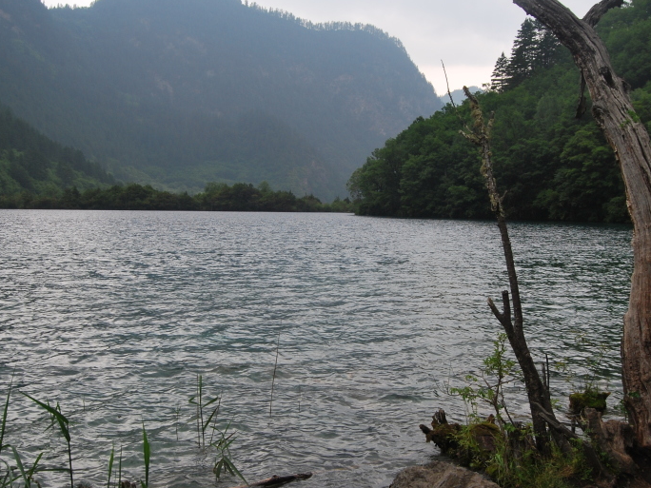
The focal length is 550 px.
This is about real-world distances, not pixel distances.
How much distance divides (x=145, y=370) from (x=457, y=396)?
6830 millimetres

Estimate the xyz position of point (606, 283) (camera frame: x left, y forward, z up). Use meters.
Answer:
(-13.05, 25.69, -1.87)

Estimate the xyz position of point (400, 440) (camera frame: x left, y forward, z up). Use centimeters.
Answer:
(-119, 879, -314)

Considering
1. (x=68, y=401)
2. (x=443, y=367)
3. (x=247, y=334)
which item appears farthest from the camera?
(x=247, y=334)

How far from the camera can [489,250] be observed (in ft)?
141

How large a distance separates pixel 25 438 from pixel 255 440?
3.53 meters

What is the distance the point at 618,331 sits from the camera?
1607cm

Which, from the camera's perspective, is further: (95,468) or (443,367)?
(443,367)

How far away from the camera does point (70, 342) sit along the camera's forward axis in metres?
14.8

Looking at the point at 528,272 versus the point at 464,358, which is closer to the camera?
the point at 464,358

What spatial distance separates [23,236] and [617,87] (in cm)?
5525

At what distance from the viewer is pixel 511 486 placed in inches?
254

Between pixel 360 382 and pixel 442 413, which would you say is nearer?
pixel 442 413

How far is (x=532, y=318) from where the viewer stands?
18351 millimetres

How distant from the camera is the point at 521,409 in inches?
388

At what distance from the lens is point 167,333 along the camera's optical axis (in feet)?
53.3

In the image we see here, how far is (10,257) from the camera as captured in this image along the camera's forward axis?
117 ft

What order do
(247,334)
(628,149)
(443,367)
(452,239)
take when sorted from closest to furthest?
(628,149), (443,367), (247,334), (452,239)

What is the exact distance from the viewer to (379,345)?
15.0 metres

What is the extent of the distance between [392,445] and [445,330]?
8.50m

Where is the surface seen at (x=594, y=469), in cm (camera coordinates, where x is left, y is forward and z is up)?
(-318, 654, -267)

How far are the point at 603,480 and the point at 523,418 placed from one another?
3.01m

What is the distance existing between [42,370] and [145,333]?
4040 mm
